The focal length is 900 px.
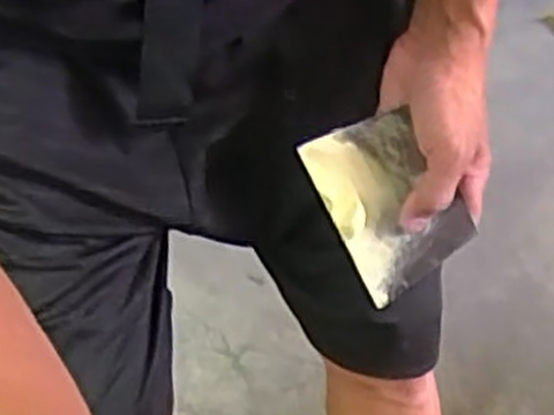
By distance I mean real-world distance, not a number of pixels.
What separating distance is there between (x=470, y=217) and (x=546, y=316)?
76.4cm

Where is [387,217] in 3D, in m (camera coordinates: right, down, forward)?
(0.075, 0.007, 0.599)

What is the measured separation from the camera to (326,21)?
1.987ft

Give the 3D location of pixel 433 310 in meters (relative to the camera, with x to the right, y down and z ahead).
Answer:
(0.125, 0.082, 0.703)

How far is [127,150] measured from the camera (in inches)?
23.90

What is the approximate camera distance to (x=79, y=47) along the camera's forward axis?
57.2cm

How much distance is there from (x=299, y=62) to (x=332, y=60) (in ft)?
0.074

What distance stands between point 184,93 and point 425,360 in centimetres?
30.3

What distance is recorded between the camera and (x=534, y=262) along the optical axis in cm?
141.8

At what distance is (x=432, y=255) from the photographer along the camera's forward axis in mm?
609

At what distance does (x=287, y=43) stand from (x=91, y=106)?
0.436 feet

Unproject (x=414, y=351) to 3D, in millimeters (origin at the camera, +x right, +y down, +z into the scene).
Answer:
(110, 114, 700)

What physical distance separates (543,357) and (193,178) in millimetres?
814

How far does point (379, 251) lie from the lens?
60.1 cm

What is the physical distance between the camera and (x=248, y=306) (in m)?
1.501

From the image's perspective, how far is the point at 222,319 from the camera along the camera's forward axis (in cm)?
146.8

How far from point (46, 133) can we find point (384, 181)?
21.4 centimetres

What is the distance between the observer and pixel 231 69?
1.994 feet
